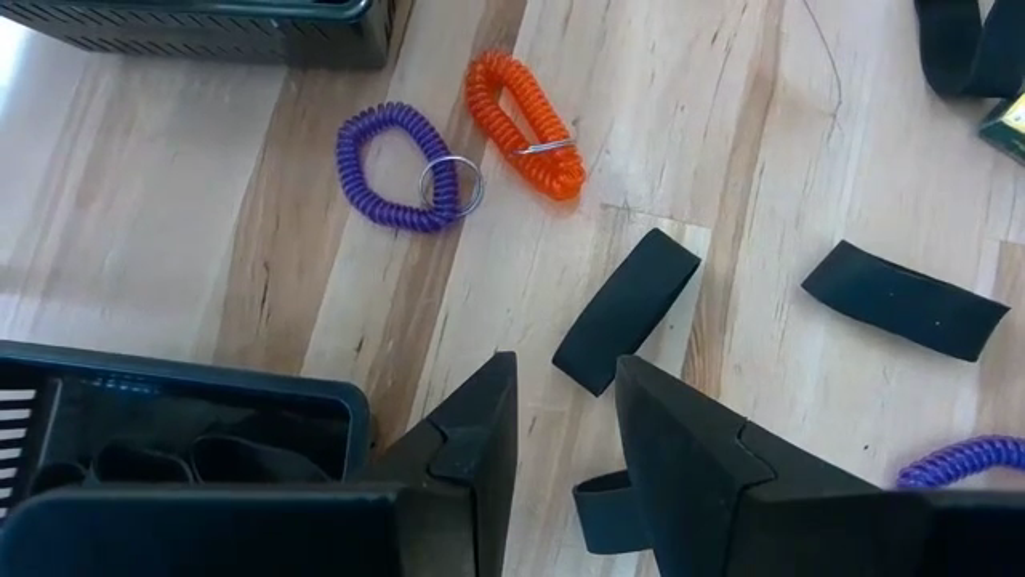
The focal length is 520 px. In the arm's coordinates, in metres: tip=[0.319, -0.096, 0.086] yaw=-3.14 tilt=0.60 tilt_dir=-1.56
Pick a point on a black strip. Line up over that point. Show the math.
Black strip: pixel (630, 313)
Where the gripper would land: (547, 400)
Gap right in the image ~ 0.027 m
Gap up in the image ~ 0.027 m
Image right, in the arm's axes = (cos(yaw), sin(yaw)) = (cos(-3.14), sin(-3.14)) = (-1.000, -0.002)
Image up, in the arm's axes = (-sin(yaw), cos(yaw)) = (0.002, -1.000)
Move = gap right * image right + gap up * image up = 0.027 * (-1.000, -0.002) + 0.027 * (0.002, -1.000) = (-0.027, -0.027) m
Target = tip + move = (0.319, -0.096) + (-0.027, -0.027) = (0.292, -0.123) m
Distance to move = sqrt((-0.027)**2 + (-0.027)**2) = 0.038 m
Already lined up (within 0.02 m)? 0.038 >= 0.02, so no
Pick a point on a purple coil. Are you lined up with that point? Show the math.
Purple coil: pixel (393, 169)
Where the gripper would land: (547, 400)
Gap right in the image ~ -0.057 m
Gap up in the image ~ 0.085 m
Image right, in the arm's axes = (cos(yaw), sin(yaw)) = (cos(-3.14), sin(-3.14)) = (-1.000, -0.002)
Image up, in the arm's axes = (-sin(yaw), cos(yaw)) = (0.002, -1.000)
Move = gap right * image right + gap up * image up = -0.057 * (-1.000, -0.002) + 0.085 * (0.002, -1.000) = (0.057, -0.085) m
Target = tip + move = (0.319, -0.096) + (0.057, -0.085) = (0.376, -0.181) m
Distance to move = sqrt(0.057**2 + (-0.085)**2) = 0.102 m
Lined up (within 0.02 m)? 0.102 >= 0.02, so no
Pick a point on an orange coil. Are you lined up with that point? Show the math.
Orange coil: pixel (521, 130)
Where the gripper would land: (547, 400)
Gap right in the image ~ -0.009 m
Gap up in the image ~ 0.098 m
Image right, in the arm's axes = (cos(yaw), sin(yaw)) = (cos(-3.14), sin(-3.14)) = (-1.000, -0.002)
Image up, in the arm's axes = (-sin(yaw), cos(yaw)) = (0.002, -1.000)
Move = gap right * image right + gap up * image up = -0.009 * (-1.000, -0.002) + 0.098 * (0.002, -1.000) = (0.009, -0.098) m
Target = tip + move = (0.319, -0.096) + (0.009, -0.098) = (0.328, -0.194) m
Distance to move = sqrt(0.009**2 + (-0.098)**2) = 0.098 m
Lined up (within 0.02 m)? 0.098 >= 0.02, so no
